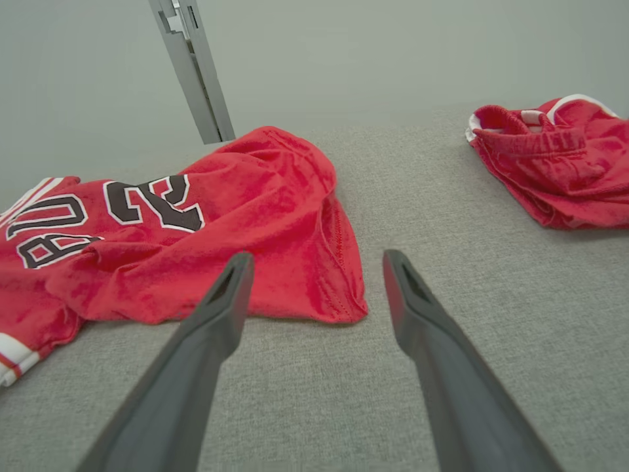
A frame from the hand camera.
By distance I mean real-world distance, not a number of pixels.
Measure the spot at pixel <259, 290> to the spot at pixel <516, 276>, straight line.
Around 15.8 cm
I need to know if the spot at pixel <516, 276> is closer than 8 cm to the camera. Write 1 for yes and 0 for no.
0
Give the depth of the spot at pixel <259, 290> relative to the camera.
Around 19.9 cm
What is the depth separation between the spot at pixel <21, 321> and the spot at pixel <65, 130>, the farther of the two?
Around 48.3 cm
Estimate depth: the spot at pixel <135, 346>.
Around 18.9 cm
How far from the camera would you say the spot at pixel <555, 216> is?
Around 21.7 cm
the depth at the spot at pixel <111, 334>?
Around 19.6 cm
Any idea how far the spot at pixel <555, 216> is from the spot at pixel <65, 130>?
Around 86.3 cm
